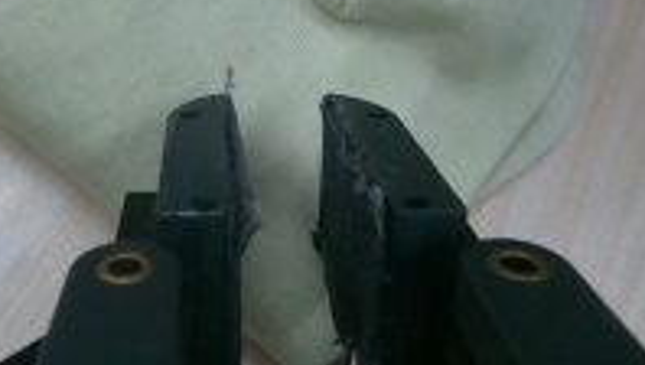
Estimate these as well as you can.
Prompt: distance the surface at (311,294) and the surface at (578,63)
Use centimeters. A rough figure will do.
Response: about 9 centimeters

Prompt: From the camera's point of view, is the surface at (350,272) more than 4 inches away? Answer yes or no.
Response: no

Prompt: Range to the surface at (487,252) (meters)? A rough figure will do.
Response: about 0.07 meters

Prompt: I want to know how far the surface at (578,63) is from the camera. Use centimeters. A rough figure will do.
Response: about 15 centimeters

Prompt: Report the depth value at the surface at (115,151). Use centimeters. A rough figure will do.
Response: about 10 centimeters

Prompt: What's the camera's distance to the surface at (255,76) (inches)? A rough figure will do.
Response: about 4 inches

